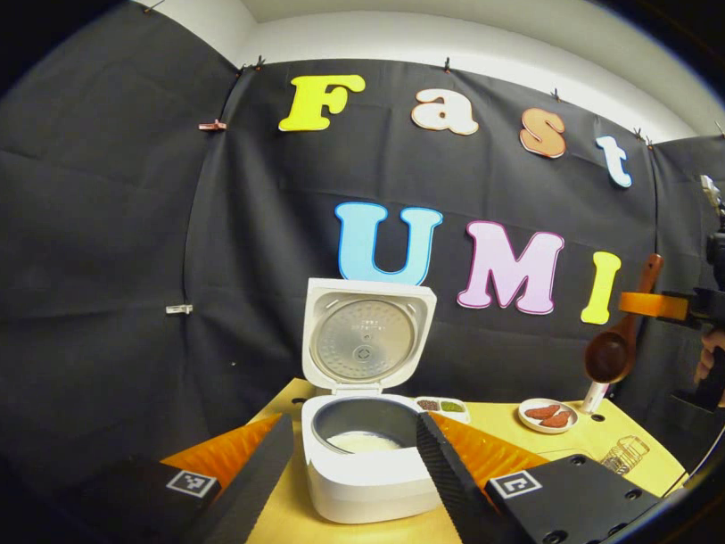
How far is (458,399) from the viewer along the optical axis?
848 millimetres

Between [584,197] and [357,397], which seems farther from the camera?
[584,197]

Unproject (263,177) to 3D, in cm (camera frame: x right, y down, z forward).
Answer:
(-32.9, -36.8, 87.4)

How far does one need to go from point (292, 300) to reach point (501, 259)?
68.2cm

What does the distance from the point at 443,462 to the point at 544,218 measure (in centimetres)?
96.5

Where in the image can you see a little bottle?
(591, 399)

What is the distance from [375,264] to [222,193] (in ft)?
1.960

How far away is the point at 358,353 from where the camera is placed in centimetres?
53.4

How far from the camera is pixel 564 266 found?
0.798 m

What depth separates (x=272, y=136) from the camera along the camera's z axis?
87.2 cm

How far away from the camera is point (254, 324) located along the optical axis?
0.902 m

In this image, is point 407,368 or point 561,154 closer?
point 407,368

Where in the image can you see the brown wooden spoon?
(613, 349)

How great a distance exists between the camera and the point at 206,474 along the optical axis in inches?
2.60

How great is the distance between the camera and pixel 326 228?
87.4 centimetres

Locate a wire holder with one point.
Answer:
[622, 453]

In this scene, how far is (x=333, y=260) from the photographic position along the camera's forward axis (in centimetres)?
87.9

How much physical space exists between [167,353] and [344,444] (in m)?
0.679

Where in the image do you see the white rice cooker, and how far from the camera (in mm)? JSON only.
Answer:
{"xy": [364, 487], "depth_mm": 242}

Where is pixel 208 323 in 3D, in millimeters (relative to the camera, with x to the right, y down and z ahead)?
(-534, 196, 870)

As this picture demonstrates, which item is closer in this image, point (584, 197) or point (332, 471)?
point (332, 471)

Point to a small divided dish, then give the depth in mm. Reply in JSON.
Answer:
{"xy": [441, 405], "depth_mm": 743}
